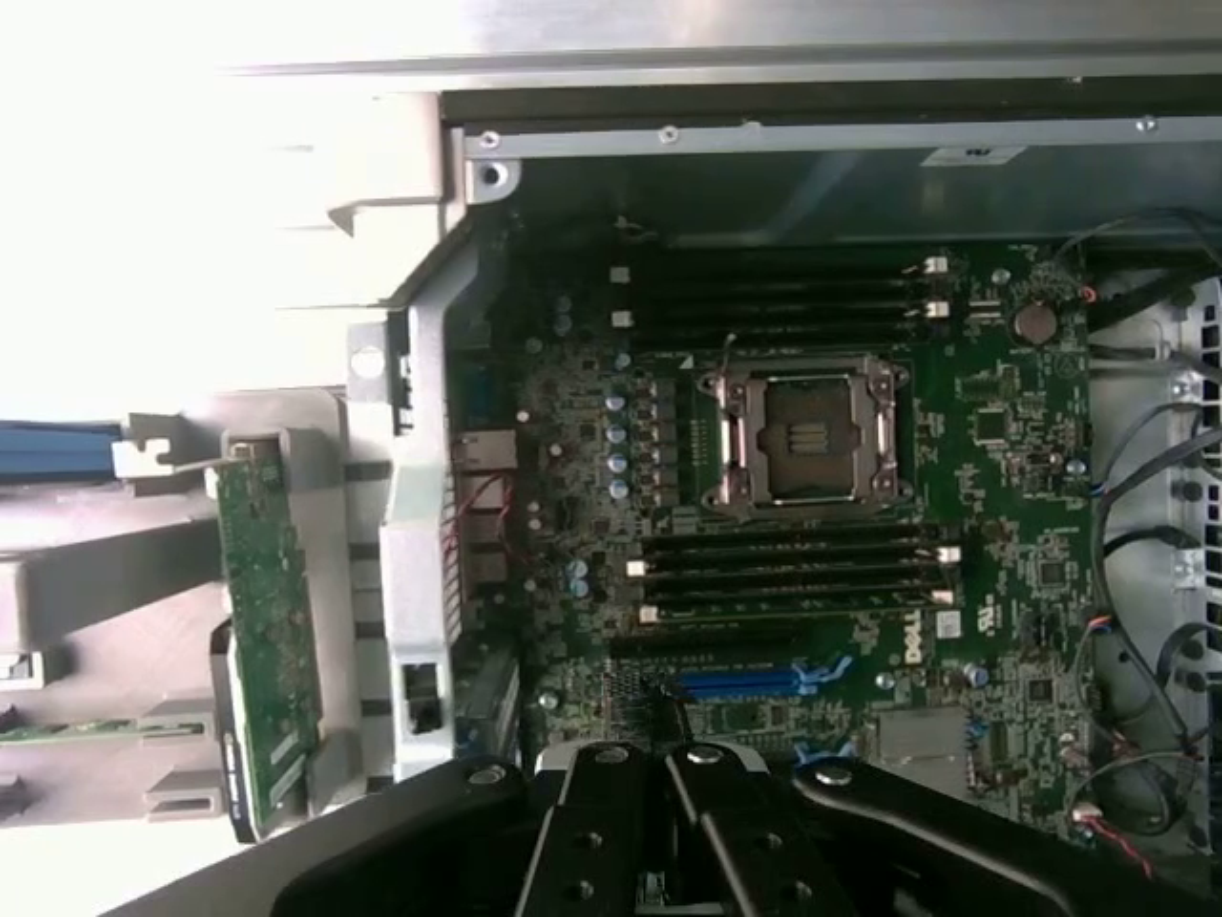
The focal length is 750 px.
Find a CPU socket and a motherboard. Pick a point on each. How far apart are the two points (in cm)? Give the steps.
CPU socket: at (808, 425), depth ≈ 36.0 cm
Motherboard: at (787, 507), depth ≈ 36.0 cm
Offset across the image ≈ 4.1 cm
Depth offset = 36.0 − 36.0 = 0.0 cm
Straight-line distance = √(offset across the image² + depth offset²) = √(4.1² + 0.0²) = 4.1 cm
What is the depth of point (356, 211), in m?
0.211
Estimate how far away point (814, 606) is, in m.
0.352
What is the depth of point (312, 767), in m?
0.339
